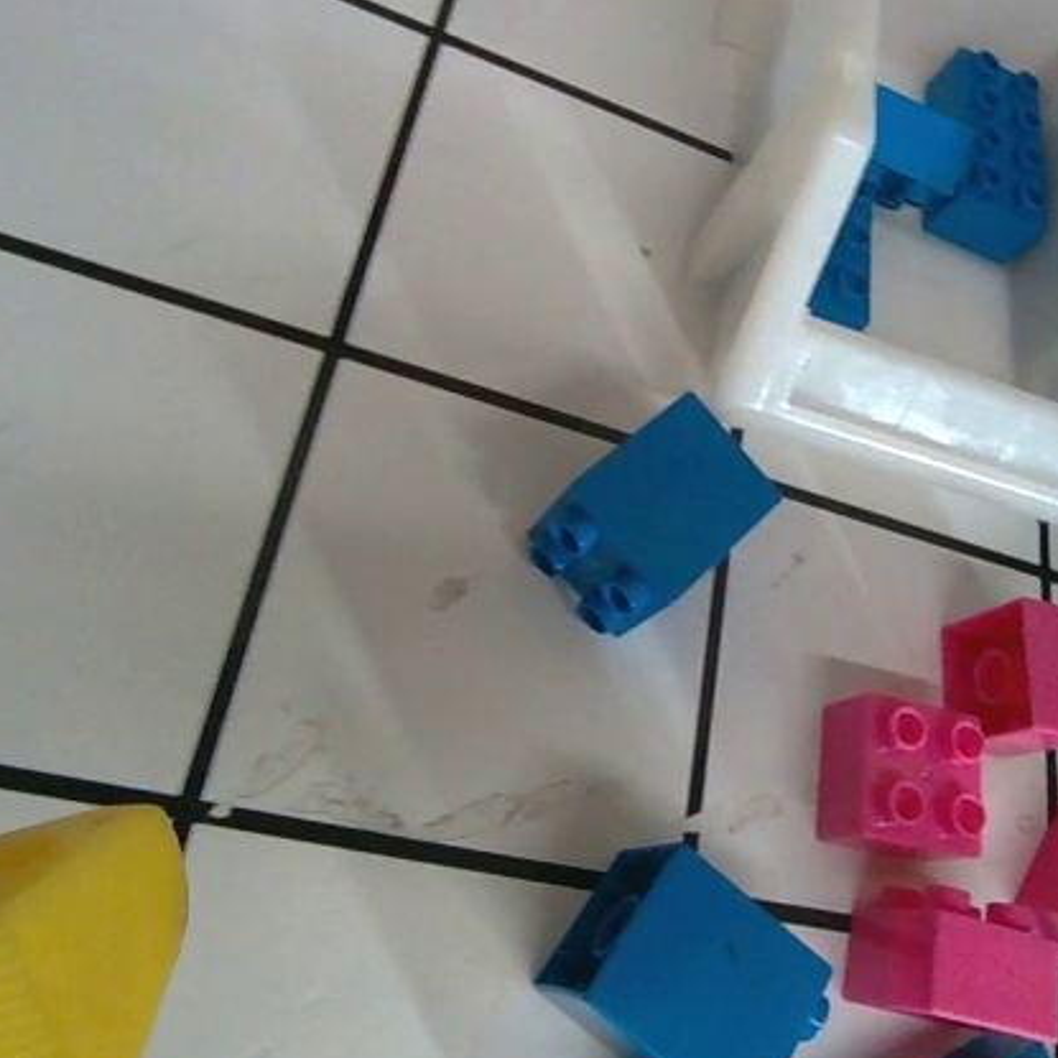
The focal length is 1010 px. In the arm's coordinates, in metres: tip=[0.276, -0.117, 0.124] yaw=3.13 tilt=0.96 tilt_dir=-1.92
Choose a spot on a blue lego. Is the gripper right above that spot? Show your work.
Blue lego: pixel (671, 967)
Going straight down, the gripper lands at: (412, 896)
Offset right in the image: about 0.039 m
Offset up in the image: about -0.012 m
Image right, in the arm's axes = (cos(yaw), sin(yaw)) = (cos(3.13), sin(3.13)) = (-1.000, 0.012)
Image up, in the arm's axes = (-sin(yaw), cos(yaw)) = (-0.012, -1.000)
Move = offset right * image right + offset up * image up = 0.039 * (-1.000, 0.012) + (-0.012) * (-0.012, -1.000) = (-0.039, 0.012) m
Goal = tip + move = (0.276, -0.117) + (-0.039, 0.012) = (0.237, -0.105) m
Distance to move = sqrt((-0.039)^2 + 0.012^2) = 0.041 m
Lined up (within 0.02 m)? 0.041 >= 0.02, so no
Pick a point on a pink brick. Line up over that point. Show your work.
Pink brick: pixel (1015, 661)
Going straight down, the gripper lands at: (412, 896)
Offset right in the image: about 0.128 m
Offset up in the image: about 0.052 m
Image right, in the arm's axes = (cos(yaw), sin(yaw)) = (cos(3.13), sin(3.13)) = (-1.000, 0.012)
Image up, in the arm's axes = (-sin(yaw), cos(yaw)) = (-0.012, -1.000)
Move = offset right * image right + offset up * image up = 0.128 * (-1.000, 0.012) + 0.052 * (-0.012, -1.000) = (-0.129, -0.050) m
Goal = tip + move = (0.276, -0.117) + (-0.129, -0.050) = (0.147, -0.167) m
Distance to move = sqrt((-0.129)^2 + (-0.050)^2) = 0.138 m
Already lined up (within 0.02 m)? 0.138 >= 0.02, so no
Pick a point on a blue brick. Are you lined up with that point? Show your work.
Blue brick: pixel (987, 1051)
Going straight down, the gripper lands at: (412, 896)
Offset right in the image: about 0.123 m
Offset up in the image: about -0.030 m
Image right, in the arm's axes = (cos(yaw), sin(yaw)) = (cos(3.13), sin(3.13)) = (-1.000, 0.012)
Image up, in the arm's axes = (-sin(yaw), cos(yaw)) = (-0.012, -1.000)
Move = offset right * image right + offset up * image up = 0.123 * (-1.000, 0.012) + (-0.030) * (-0.012, -1.000) = (-0.123, 0.031) m
Goal = tip + move = (0.276, -0.117) + (-0.123, 0.031) = (0.153, -0.086) m
Distance to move = sqrt((-0.123)^2 + 0.031^2) = 0.127 m
Lined up (within 0.02 m)? 0.127 >= 0.02, so no
